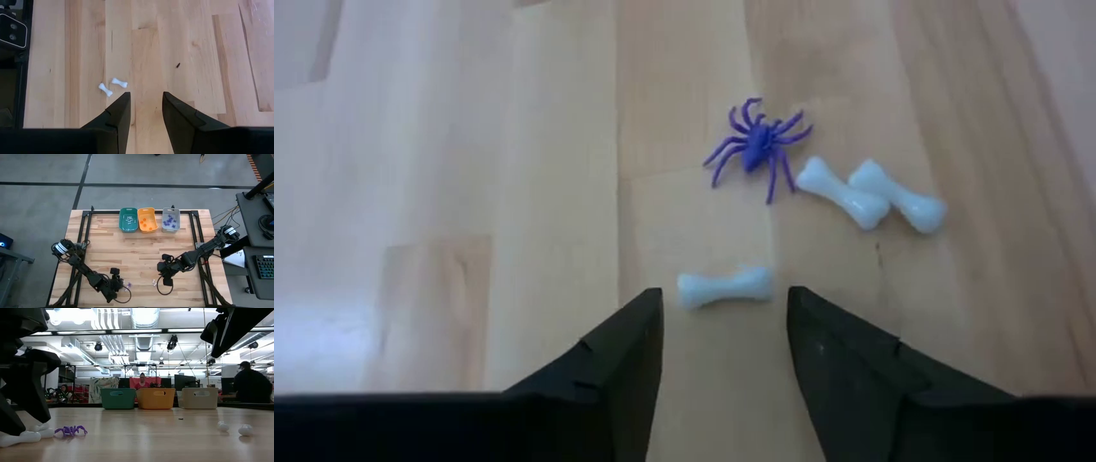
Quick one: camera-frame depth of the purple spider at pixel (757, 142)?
12.0 cm
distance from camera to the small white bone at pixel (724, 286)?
11.2 cm
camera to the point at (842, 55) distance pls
12.3 cm
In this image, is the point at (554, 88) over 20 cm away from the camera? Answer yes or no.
no
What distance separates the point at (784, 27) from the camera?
13.0 cm
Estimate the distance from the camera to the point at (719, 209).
11.9 cm
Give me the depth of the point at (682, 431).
10.6 cm
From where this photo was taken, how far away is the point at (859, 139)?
11.5 cm
